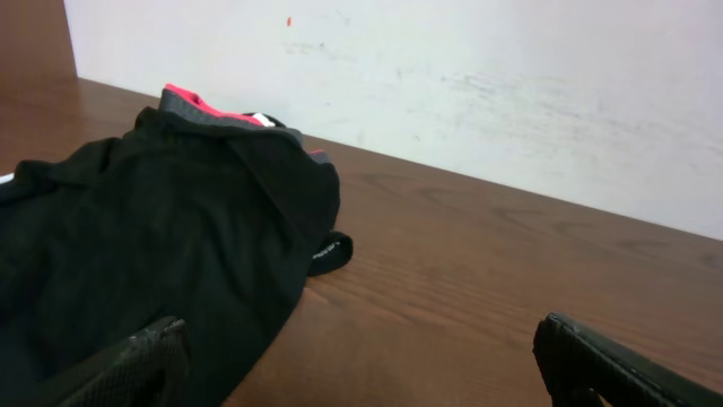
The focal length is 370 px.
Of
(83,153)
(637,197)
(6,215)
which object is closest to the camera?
(6,215)

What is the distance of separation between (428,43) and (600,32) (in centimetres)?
23.0

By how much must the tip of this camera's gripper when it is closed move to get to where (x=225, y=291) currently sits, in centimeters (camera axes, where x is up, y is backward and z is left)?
(-3.3, -18.4, 10.5)

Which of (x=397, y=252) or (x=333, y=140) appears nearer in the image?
(x=397, y=252)

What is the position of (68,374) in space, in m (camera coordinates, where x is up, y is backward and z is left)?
(-0.029, -0.061, 0.050)

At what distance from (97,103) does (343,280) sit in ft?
1.573

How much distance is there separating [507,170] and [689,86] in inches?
10.46

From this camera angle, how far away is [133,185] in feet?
1.023

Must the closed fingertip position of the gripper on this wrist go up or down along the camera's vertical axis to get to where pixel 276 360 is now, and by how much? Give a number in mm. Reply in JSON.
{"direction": "down", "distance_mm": 77}

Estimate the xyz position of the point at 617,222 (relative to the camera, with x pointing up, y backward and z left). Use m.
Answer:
(-0.030, -0.596, -0.415)

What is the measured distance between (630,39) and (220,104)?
61.4 centimetres

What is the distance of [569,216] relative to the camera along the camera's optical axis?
22.67 inches

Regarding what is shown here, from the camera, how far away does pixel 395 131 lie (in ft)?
1.965

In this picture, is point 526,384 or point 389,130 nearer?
point 526,384

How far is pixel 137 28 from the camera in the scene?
1.829 ft

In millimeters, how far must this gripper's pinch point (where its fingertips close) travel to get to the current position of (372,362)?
200

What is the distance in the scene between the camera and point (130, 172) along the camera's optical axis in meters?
0.323

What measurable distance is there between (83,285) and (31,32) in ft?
1.622

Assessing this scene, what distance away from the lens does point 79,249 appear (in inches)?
10.53

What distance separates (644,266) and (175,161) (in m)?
0.595

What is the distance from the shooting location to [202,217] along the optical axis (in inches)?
12.27

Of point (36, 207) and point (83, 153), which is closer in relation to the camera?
point (36, 207)

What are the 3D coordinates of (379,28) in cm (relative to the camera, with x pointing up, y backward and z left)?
(24.9, -52.2, -2.1)

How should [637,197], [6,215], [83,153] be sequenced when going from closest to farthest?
1. [6,215]
2. [83,153]
3. [637,197]

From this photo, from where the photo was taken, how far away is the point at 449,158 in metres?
0.613

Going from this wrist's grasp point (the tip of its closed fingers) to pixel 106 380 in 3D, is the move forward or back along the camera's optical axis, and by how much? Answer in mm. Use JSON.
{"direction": "back", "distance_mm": 30}

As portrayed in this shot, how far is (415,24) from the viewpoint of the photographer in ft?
1.684
